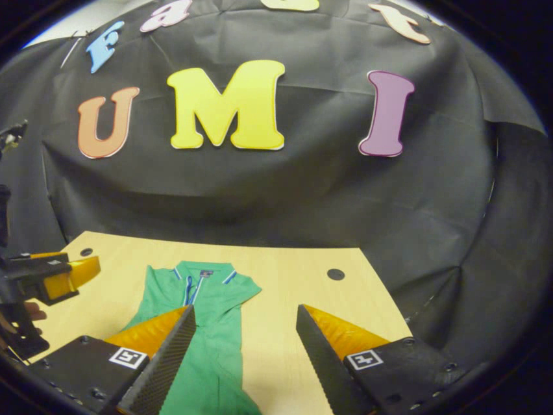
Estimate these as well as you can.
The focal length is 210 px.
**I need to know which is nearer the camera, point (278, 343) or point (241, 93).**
point (278, 343)

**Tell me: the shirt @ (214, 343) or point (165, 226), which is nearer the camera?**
the shirt @ (214, 343)

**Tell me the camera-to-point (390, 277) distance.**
62.5 centimetres

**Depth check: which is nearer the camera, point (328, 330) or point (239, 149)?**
point (328, 330)

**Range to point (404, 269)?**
59.7 centimetres

